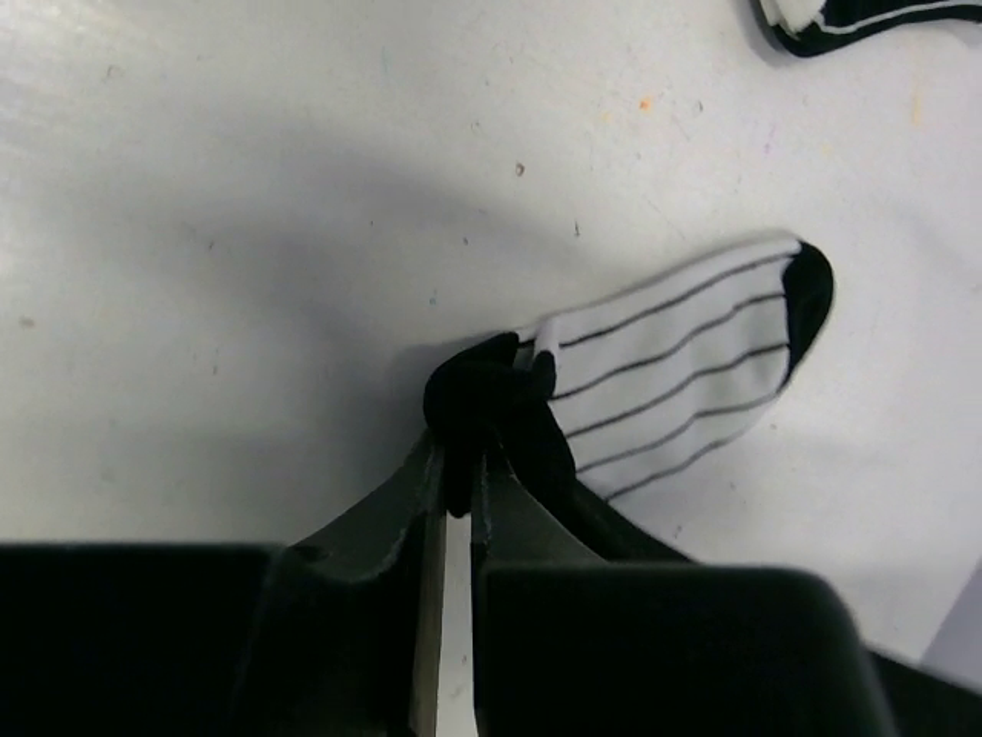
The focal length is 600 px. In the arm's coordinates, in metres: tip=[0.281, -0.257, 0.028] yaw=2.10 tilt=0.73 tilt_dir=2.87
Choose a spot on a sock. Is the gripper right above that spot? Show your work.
Sock: pixel (809, 26)
Spot straight below the gripper: (426, 411)
Gap right in the picture ≈ 0.106 m
Gap up in the picture ≈ 0.099 m
Picture right, in the arm's axes = (cos(yaw), sin(yaw)) = (cos(2.10), sin(2.10)) = (-0.505, 0.863)
Picture up, in the arm's axes = (-sin(yaw), cos(yaw)) = (-0.863, -0.505)
Move = gap right * picture right + gap up * picture up = 0.106 * (-0.505, 0.863) + 0.099 * (-0.863, -0.505) = (-0.139, 0.041) m
Goal = tip + move = (0.281, -0.257) + (-0.139, 0.041) = (0.142, -0.216) m
Length of the move = sqrt((-0.139)^2 + 0.041^2) = 0.145 m
Lined up (within 0.02 m)? 0.145 >= 0.02, so no
